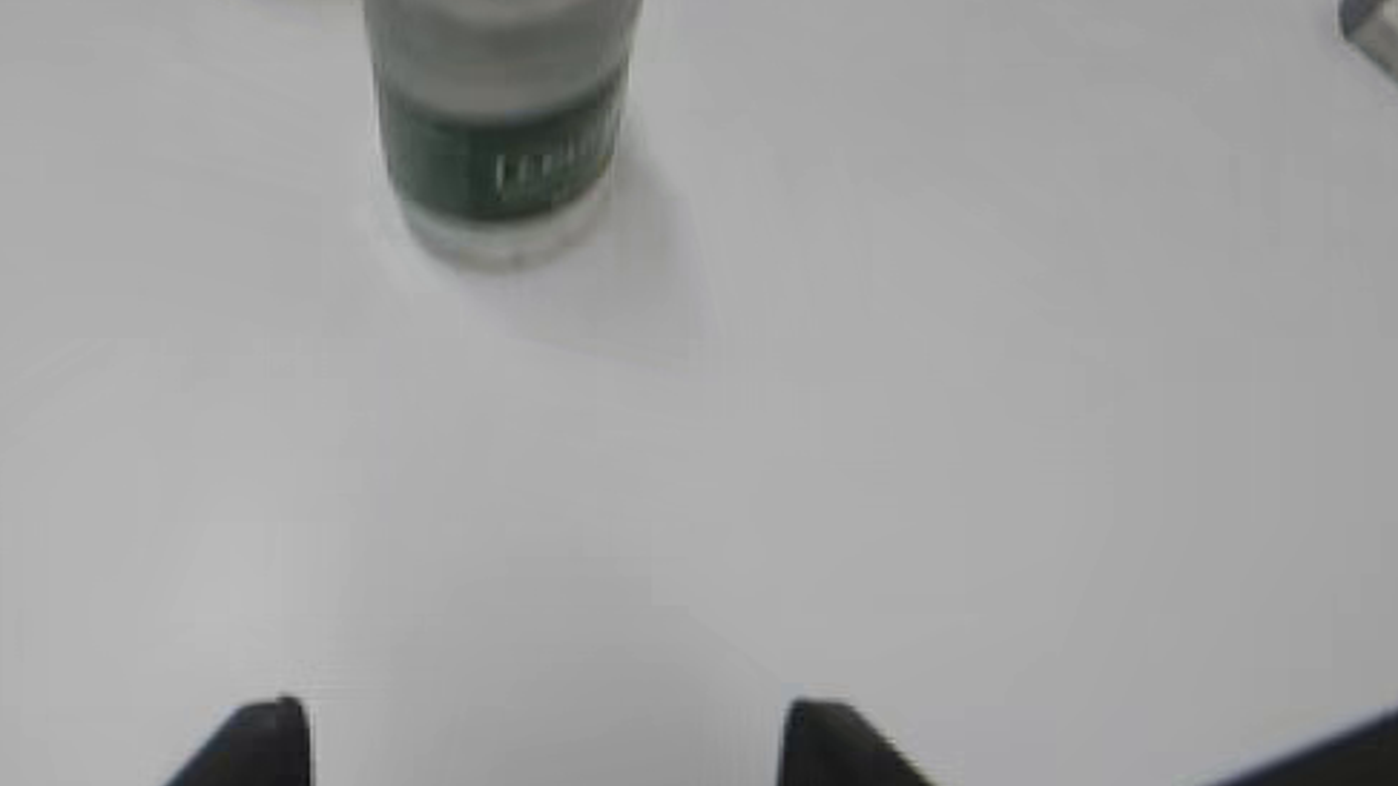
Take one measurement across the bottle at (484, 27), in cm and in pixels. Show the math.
Actual size ≈ 5.4 cm
Edge pixels: (368, 27), (632, 27)
Size in pixels = 632 - 368 = 264 px
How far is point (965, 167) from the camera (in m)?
0.38
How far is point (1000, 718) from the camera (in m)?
0.33
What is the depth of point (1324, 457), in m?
0.35
